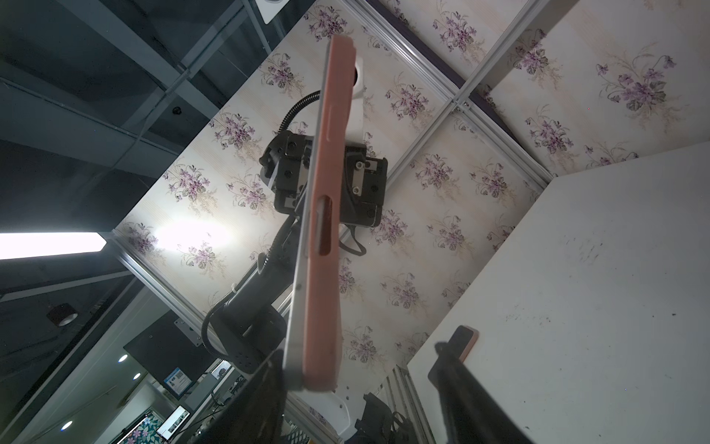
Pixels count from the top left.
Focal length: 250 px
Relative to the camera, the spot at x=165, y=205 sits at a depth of 78.6 cm.
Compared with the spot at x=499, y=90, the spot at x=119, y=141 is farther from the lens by 139.0 cm.
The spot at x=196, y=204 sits 79.2 cm from the camera.
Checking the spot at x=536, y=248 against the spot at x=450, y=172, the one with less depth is the spot at x=536, y=248.
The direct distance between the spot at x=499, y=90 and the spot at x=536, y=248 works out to 46.0 cm.
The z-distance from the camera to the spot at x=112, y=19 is 160.2 cm.
